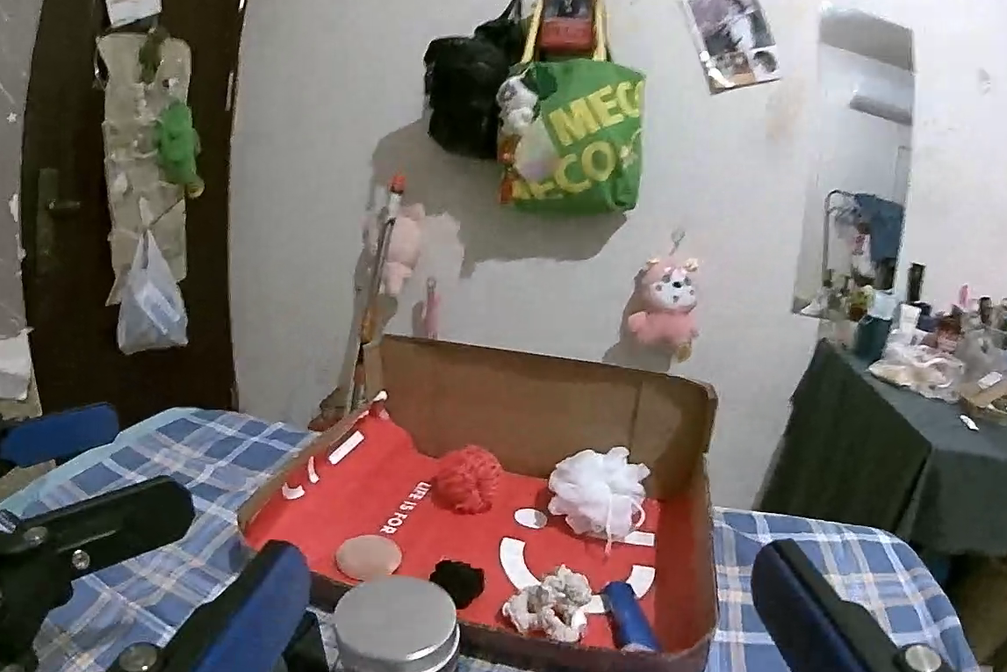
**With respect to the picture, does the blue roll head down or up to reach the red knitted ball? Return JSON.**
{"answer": "up"}

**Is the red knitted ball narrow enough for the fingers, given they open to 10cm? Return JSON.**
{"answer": true}

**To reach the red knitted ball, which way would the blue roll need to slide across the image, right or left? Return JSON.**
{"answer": "left"}

